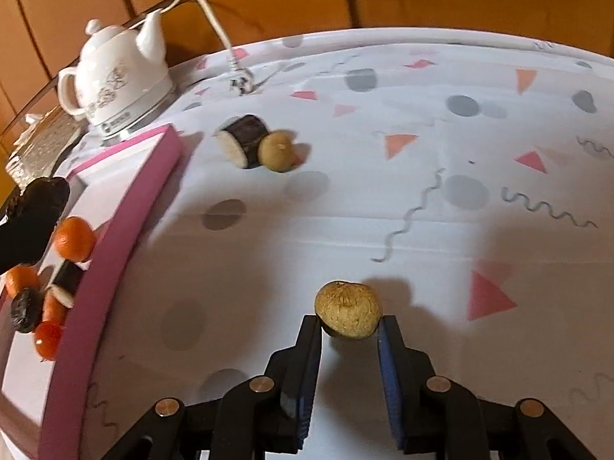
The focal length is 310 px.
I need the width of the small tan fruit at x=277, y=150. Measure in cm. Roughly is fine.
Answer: 3 centimeters
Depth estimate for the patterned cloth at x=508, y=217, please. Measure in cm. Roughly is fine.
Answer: 17 centimeters
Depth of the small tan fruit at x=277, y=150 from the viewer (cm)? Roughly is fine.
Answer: 21 centimeters
